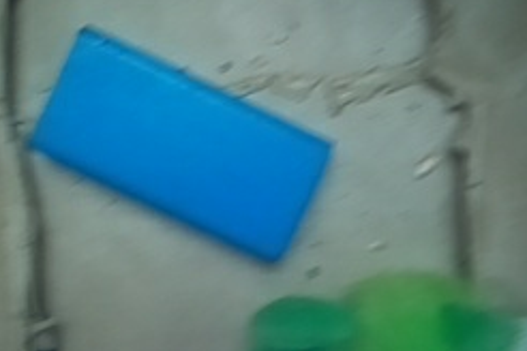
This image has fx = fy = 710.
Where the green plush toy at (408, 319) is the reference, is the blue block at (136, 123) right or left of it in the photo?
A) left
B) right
A)
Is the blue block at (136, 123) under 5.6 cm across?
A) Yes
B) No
A)
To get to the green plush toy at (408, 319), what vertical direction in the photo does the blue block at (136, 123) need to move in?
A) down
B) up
A)
